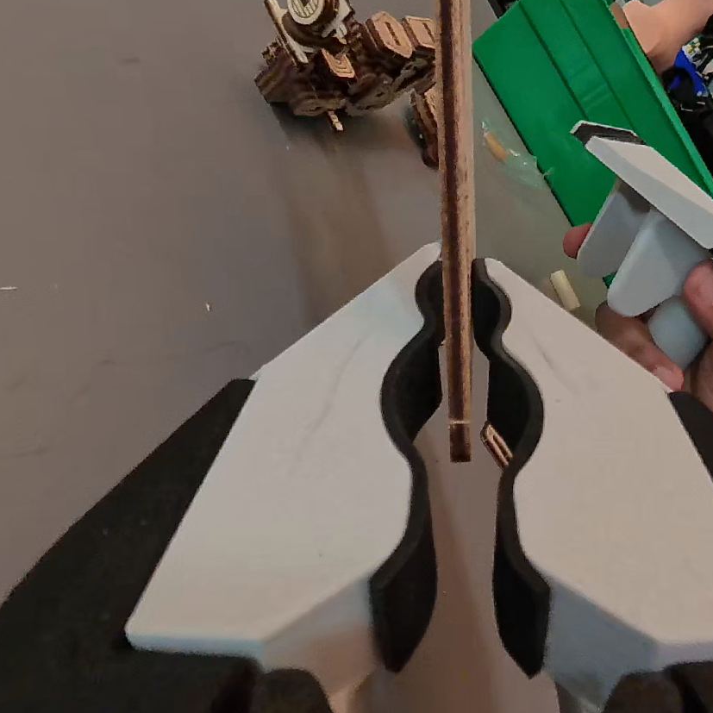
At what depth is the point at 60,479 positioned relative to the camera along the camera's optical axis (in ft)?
0.441

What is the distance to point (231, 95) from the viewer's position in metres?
0.232

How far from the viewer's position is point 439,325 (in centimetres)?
11.5

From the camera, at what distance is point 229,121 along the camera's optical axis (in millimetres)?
225

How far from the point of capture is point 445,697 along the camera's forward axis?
18.1 cm

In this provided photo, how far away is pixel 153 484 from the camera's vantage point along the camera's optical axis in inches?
3.40

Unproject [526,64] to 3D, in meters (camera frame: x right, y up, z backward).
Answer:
(0.131, 0.220, -0.492)

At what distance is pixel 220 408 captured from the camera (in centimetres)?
9.6

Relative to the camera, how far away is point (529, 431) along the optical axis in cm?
9.3

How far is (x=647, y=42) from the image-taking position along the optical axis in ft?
5.114
